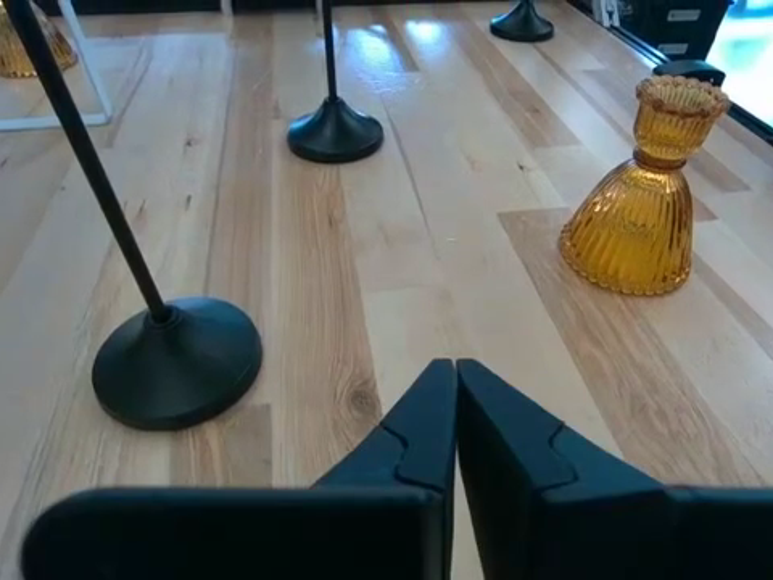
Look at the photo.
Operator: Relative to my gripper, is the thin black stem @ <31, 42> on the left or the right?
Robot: Left.
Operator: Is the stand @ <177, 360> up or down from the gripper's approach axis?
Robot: Down.
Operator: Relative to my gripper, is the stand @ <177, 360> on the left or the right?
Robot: Left.
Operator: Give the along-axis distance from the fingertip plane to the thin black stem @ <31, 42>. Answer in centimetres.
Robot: 5.8 cm.
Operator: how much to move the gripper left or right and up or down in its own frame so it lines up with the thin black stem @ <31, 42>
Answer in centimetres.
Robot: Left 11.3 cm and up 7.2 cm.
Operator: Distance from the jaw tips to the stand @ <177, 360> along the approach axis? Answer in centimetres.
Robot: 9.5 cm.
